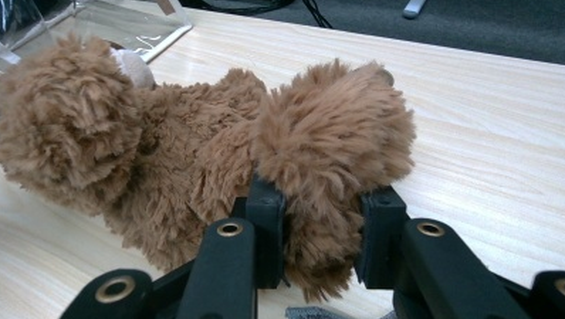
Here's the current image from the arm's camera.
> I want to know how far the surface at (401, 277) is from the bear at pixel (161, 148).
About 5.3 in
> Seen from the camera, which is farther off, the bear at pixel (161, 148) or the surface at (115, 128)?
The bear at pixel (161, 148)
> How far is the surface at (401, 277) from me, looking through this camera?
About 3.1 in
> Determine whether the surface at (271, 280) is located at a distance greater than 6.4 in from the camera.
No
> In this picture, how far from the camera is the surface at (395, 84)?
About 13.1 in
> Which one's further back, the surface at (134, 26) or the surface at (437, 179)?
The surface at (134, 26)
